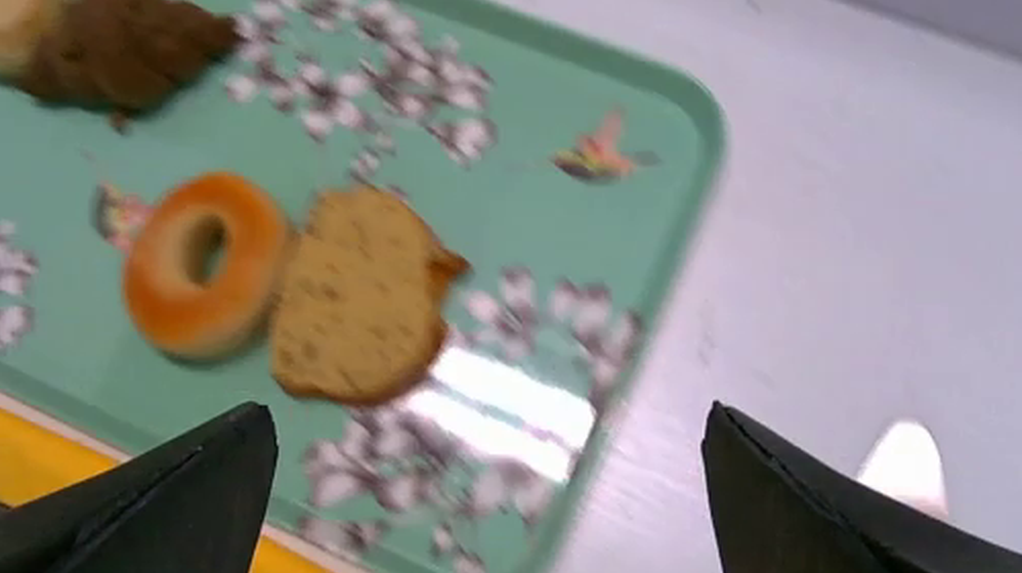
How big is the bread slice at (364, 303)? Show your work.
True span ≈ 10.9 cm
Edges: (335, 399), (397, 197)
Span in pixels = sqrt((397 - 335)^2 + (399 - 197)^2) = 211 px
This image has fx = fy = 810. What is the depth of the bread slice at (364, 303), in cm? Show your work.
Distance from the camera = focal length * true span / span in pixels = 810 * 10.9 / 211 = 41.8 cm
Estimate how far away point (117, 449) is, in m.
0.42
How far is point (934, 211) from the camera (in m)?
0.43
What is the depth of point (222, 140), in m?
0.46
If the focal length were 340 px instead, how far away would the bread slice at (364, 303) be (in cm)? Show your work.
Distance from the camera = focal length * true span / span in pixels = 340 * 10.9 / 211 = 17.6 cm
